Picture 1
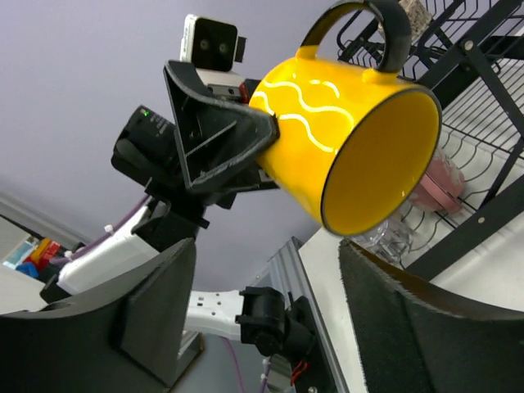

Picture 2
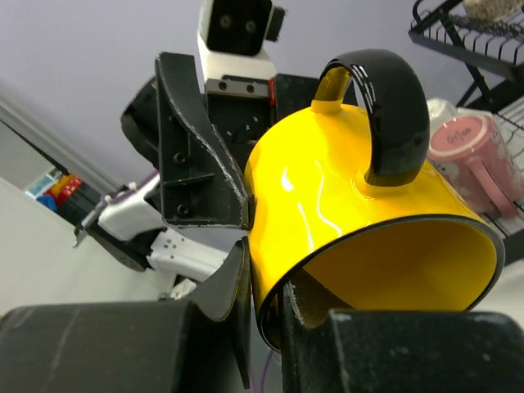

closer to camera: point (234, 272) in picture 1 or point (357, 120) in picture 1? point (357, 120) in picture 1
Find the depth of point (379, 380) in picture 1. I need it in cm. 10.0 centimetres
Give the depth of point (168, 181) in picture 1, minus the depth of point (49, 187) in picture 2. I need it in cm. -225.1 centimetres
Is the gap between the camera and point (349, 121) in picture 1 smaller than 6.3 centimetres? no
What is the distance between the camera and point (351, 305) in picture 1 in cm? 13.3 centimetres
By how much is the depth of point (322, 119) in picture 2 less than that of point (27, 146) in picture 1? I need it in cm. 51.4 centimetres
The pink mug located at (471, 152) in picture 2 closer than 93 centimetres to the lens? yes
